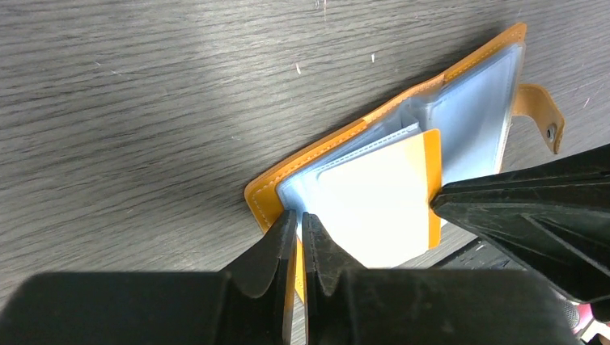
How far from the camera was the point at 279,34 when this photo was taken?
0.112 meters

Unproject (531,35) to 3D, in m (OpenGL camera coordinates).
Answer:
(0.126, 0.076, -0.194)

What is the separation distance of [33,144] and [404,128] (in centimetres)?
12.9

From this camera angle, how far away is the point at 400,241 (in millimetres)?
186

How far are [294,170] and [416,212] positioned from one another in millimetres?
75

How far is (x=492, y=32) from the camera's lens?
0.568ft

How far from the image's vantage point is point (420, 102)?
153 mm

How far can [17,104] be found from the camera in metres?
0.084

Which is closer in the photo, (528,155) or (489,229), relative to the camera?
(489,229)

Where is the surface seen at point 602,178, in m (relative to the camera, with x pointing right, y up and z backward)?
(0.116, -0.002, -0.136)

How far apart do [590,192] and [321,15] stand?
121mm

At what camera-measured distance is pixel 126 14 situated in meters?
0.087

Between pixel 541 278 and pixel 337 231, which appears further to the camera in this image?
pixel 337 231

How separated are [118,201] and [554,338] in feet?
0.369

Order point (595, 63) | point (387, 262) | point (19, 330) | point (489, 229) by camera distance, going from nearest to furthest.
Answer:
1. point (19, 330)
2. point (489, 229)
3. point (387, 262)
4. point (595, 63)

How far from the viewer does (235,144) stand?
0.122m

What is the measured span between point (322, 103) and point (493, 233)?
0.105 metres

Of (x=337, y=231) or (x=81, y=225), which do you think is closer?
(x=81, y=225)

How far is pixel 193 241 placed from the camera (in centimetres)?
13.2

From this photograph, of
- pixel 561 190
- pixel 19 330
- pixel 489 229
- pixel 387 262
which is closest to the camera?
pixel 19 330

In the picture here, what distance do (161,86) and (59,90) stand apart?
0.081 feet

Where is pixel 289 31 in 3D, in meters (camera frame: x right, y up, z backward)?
(-0.005, 0.046, -0.114)

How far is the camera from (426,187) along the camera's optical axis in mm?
169
